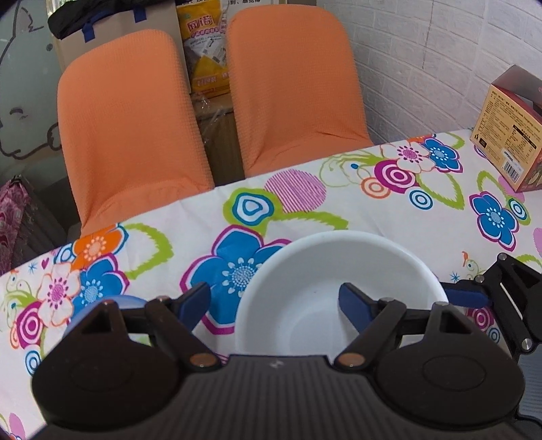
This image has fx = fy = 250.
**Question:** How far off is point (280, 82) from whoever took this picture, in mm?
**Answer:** 566 mm

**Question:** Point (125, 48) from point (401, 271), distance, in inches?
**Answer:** 25.2 in

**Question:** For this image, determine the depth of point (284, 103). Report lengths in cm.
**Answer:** 59.9 cm

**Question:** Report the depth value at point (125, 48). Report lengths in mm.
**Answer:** 379 mm

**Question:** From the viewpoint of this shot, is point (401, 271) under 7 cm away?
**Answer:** nope

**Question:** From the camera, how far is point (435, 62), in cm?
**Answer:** 46.8 cm

